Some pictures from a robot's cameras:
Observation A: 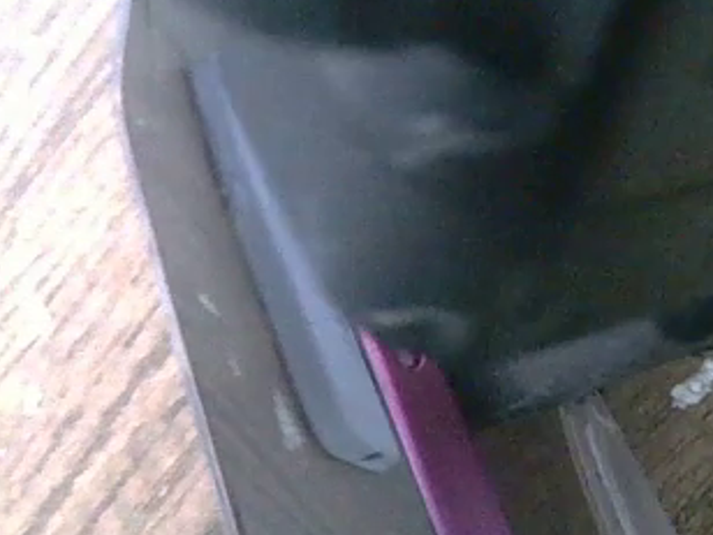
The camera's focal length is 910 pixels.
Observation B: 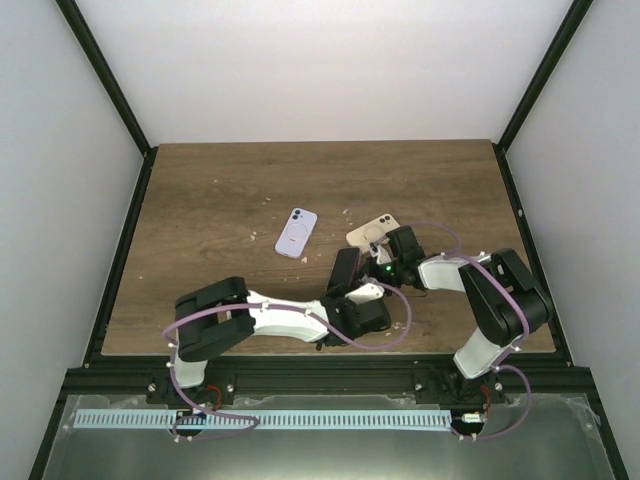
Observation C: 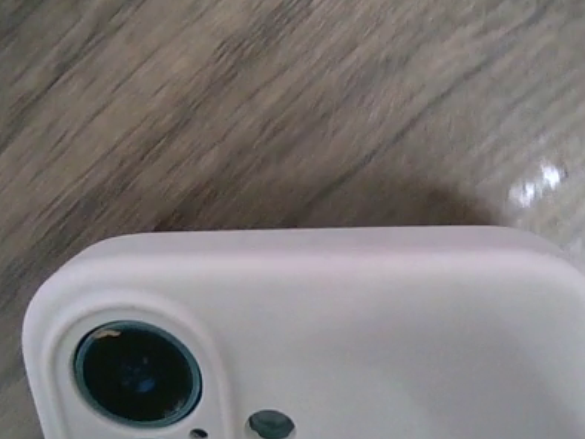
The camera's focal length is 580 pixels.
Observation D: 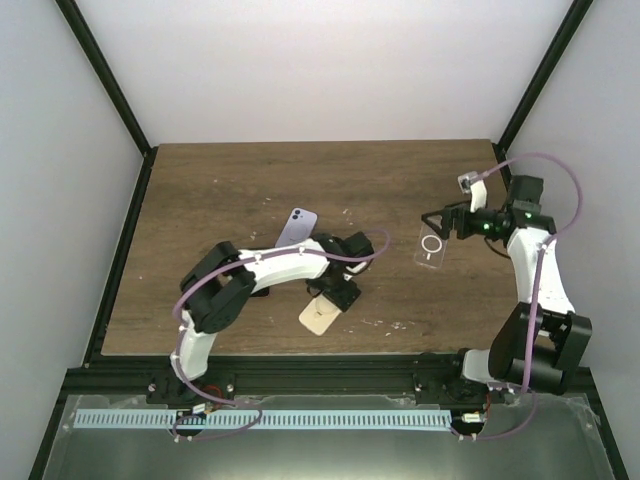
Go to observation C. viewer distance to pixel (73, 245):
3.6 inches
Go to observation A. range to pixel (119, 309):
7.6 inches
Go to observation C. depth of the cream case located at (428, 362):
2.7 inches
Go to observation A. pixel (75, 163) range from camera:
8.4 inches
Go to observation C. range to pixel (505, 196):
3.4 inches
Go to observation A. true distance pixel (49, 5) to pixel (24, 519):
5.0 inches
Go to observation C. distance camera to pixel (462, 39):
3.2 inches
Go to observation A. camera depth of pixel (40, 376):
8.0 inches
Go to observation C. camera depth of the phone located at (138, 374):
2.8 inches
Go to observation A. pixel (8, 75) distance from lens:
9.4 inches
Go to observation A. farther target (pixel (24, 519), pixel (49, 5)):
pixel (49, 5)
